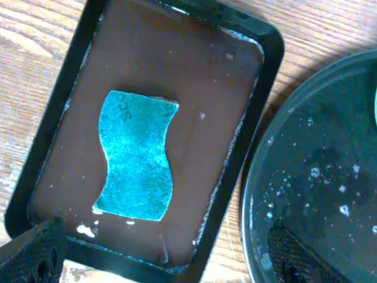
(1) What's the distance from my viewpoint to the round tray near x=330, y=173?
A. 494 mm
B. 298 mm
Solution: B. 298 mm
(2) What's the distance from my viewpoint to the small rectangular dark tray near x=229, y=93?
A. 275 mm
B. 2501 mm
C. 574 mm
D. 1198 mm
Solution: A. 275 mm
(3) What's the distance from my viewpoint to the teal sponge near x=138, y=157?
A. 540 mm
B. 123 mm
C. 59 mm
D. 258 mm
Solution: D. 258 mm
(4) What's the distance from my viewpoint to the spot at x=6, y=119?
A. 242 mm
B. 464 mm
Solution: A. 242 mm
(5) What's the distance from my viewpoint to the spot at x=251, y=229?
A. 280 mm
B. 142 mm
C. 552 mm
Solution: A. 280 mm
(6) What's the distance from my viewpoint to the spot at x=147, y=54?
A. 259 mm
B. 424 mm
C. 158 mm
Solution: A. 259 mm
